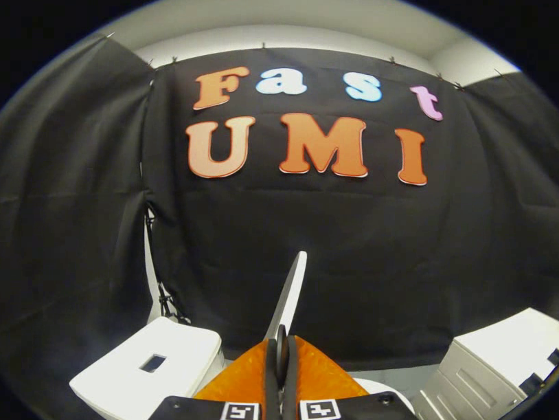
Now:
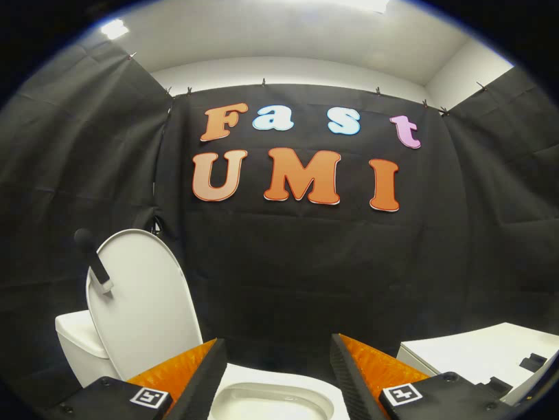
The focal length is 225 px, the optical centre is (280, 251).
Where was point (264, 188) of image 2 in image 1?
[279, 159]
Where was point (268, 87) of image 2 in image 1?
[269, 51]
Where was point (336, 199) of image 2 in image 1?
[363, 171]
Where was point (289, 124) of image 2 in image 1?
[301, 87]
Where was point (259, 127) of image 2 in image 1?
[266, 91]
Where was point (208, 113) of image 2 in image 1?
[200, 79]
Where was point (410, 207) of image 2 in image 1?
[437, 182]
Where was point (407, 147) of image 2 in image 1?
[430, 118]
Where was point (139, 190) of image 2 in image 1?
[124, 174]
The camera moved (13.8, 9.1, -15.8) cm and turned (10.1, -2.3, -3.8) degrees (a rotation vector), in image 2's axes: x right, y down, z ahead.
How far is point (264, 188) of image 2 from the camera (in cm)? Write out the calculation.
Match in image 1: (279, 159)
Lens distortion: too large to triangulate
Estimated depth ≈ 111.0 cm
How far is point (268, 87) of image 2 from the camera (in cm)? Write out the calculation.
Match in image 1: (269, 51)
Lens distortion: too large to triangulate
Estimated depth ≈ 115.8 cm
